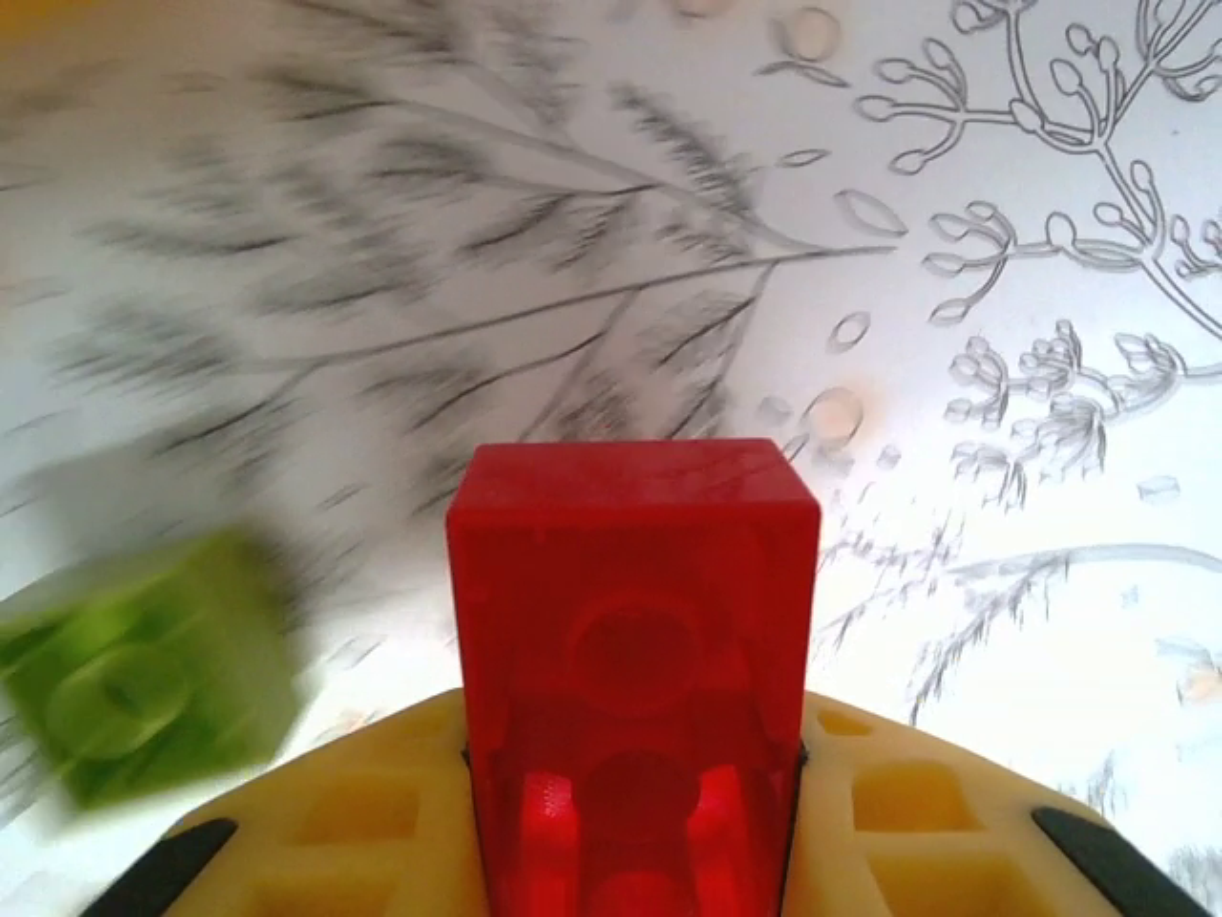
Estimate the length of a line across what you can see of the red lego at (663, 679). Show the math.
Real span ≈ 3.1 cm
Edge pixels: (464, 679), (802, 679)
Apparent span = 802 − 464 = 338 px
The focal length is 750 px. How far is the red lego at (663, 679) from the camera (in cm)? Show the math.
Depth = focal length × real span ÷ apparent span = 750 × 3.1 ÷ 338 = 6.9 cm
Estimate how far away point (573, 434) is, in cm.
11.6
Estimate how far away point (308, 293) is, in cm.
10.8
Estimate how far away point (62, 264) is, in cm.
10.5
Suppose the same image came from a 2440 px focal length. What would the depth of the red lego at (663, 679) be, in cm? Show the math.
Depth = focal length × real span ÷ apparent span = 2440 × 3.1 ÷ 338 = 22.4 cm
